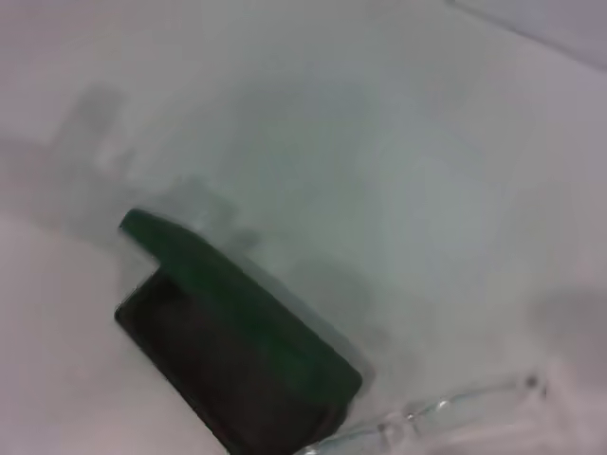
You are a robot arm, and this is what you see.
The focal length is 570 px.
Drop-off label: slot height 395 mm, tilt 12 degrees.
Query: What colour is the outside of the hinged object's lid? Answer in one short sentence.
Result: The outside of the lid is dark green.
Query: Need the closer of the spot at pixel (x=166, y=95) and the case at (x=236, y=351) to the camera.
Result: the case at (x=236, y=351)
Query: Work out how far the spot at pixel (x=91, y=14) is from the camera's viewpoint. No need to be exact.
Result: 22 inches
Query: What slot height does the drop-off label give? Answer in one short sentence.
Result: The label gives a slot height of 395 mm.
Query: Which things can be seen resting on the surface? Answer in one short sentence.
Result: There is a case with a lid and a transparent object that looks like a pair of glasses.
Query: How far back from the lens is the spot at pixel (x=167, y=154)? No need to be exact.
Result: 17 inches
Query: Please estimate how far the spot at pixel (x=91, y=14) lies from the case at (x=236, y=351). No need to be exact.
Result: 15 inches
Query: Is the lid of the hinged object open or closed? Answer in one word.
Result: Open
